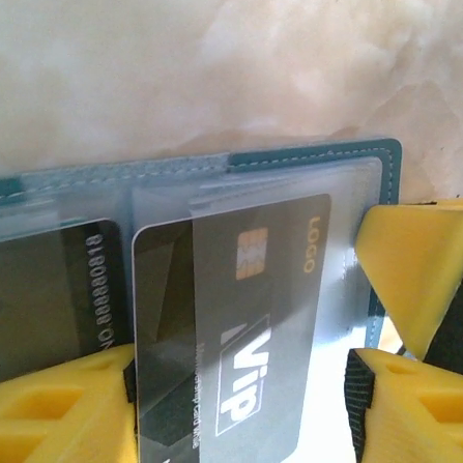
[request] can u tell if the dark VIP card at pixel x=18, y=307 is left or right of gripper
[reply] Pretty sure it's left.
